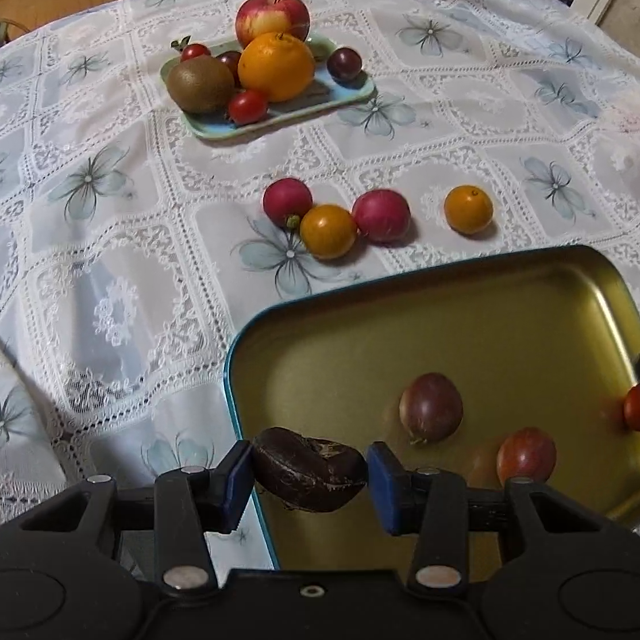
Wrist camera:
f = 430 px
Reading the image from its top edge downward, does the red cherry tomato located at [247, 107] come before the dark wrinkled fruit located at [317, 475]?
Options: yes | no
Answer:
yes
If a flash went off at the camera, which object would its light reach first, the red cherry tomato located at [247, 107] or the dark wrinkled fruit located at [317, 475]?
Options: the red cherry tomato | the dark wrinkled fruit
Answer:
the dark wrinkled fruit
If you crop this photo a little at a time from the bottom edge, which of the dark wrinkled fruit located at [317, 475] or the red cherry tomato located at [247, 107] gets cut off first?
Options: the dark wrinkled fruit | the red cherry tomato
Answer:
the dark wrinkled fruit
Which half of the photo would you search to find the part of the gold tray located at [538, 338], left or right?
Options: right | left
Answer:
right
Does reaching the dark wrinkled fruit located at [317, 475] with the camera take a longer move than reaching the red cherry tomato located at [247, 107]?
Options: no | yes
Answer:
no
